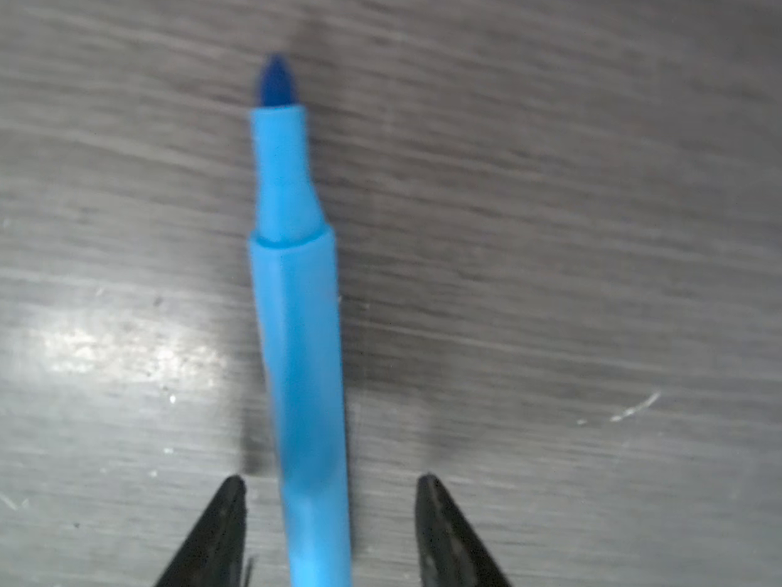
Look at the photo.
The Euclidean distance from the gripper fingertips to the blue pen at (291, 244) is 6 cm.
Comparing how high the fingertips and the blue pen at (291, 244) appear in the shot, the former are lower.
